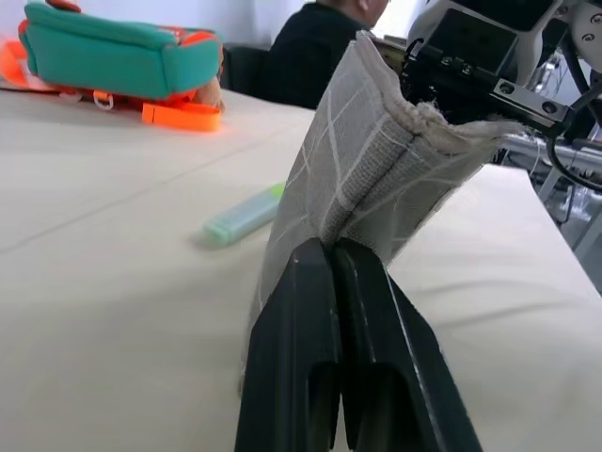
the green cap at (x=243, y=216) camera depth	316 millimeters.
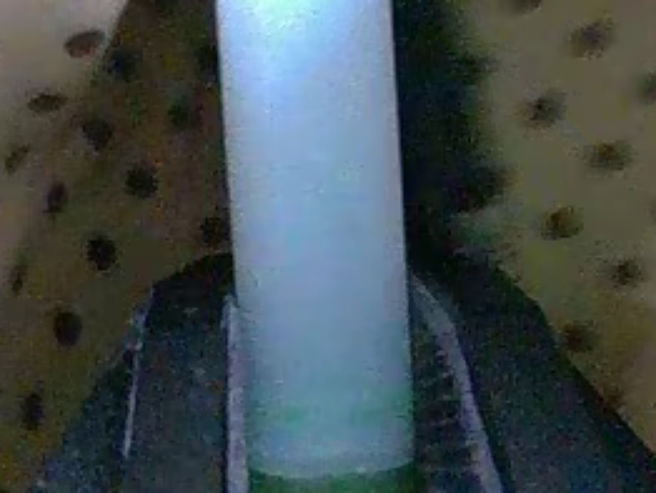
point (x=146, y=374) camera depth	74 millimeters.
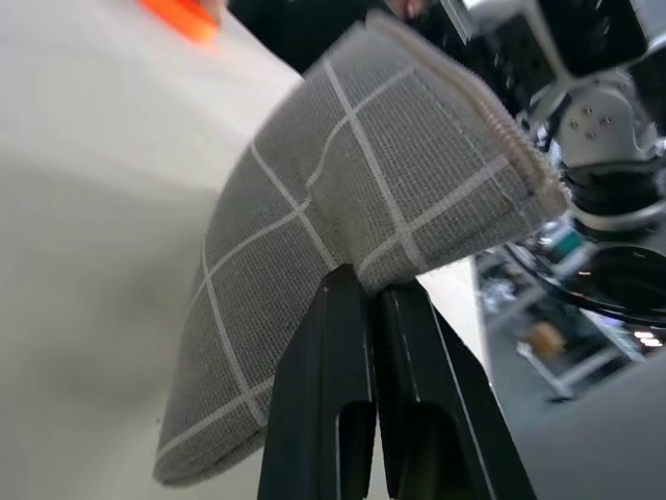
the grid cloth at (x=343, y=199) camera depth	101 millimeters.
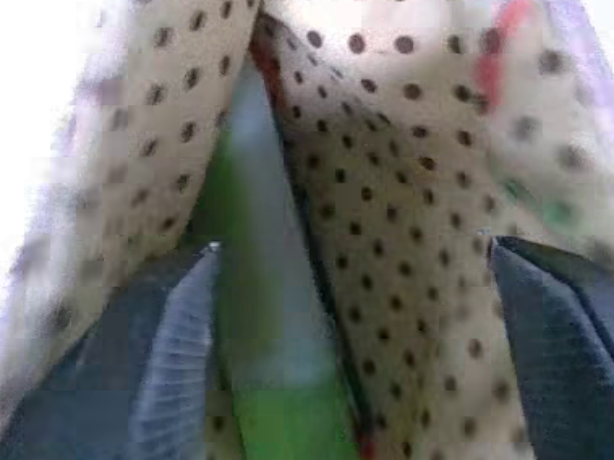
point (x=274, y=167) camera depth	138 millimeters.
